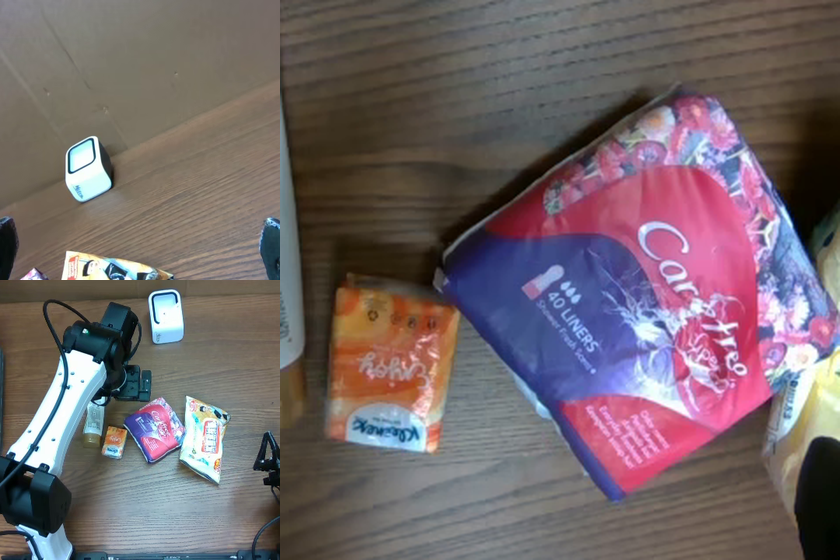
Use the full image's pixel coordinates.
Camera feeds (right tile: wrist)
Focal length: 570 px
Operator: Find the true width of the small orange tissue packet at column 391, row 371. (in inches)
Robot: About 2.1 in across.
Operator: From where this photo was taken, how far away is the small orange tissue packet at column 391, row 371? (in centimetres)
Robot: I'd say 24.5 cm.
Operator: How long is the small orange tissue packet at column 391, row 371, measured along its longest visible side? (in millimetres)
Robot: I make the small orange tissue packet at column 391, row 371 about 76 mm.
